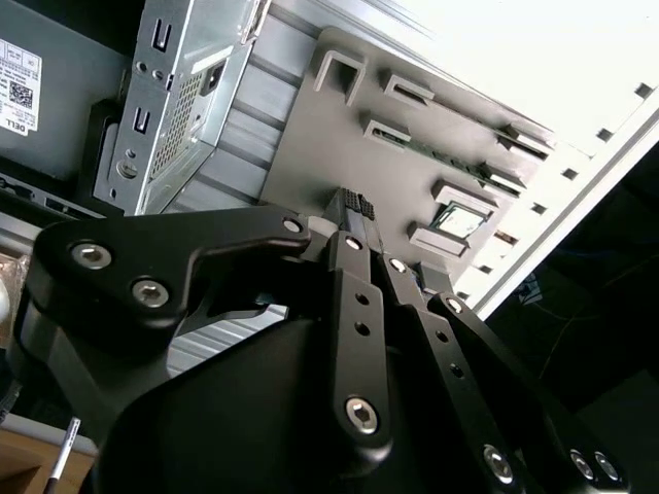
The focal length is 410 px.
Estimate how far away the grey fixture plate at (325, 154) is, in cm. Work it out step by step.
True size: about 21.4 cm
Edges: (292, 111), (510, 205)
Size in pixels = sqrt((510 - 292)^2 + (205 - 111)^2) = 237 px
Distance from the camera = focal length * true size / size in pixels = 410 * 21.4 / 237 = 37.0 cm
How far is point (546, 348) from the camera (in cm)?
155.7
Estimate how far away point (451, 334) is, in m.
0.100
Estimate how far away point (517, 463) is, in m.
0.070
